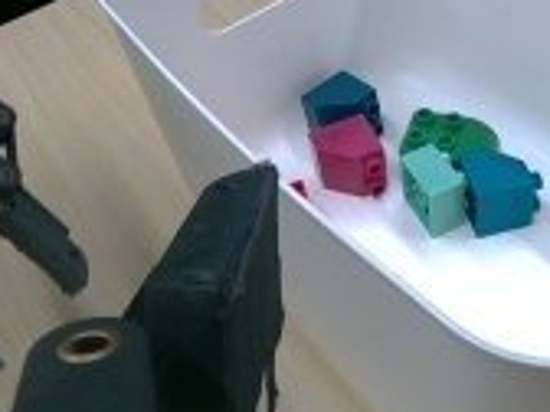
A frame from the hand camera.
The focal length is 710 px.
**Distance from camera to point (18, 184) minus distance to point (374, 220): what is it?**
-10.3 centimeters

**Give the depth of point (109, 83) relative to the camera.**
49.0 centimeters

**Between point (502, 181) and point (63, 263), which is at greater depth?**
point (502, 181)

